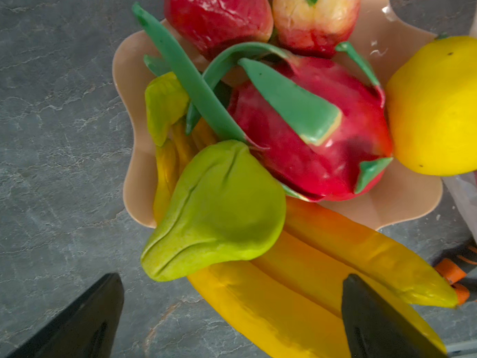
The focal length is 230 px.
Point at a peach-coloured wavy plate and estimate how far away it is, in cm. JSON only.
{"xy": [406, 194], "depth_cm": 18.8}
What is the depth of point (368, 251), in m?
0.153
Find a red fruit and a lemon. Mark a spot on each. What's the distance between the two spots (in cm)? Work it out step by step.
Red fruit: pixel (217, 10), depth ≈ 13.0 cm
Lemon: pixel (459, 92), depth ≈ 12.5 cm
Offset across the image ≈ 13.9 cm
Depth offset = 13.0 − 12.5 = 0.5 cm
Total distance = √(offset across the image² + depth offset²) = √(13.9² + 0.5²) = 13.9 cm
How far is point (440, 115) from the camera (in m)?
0.130
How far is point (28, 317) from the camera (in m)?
0.254
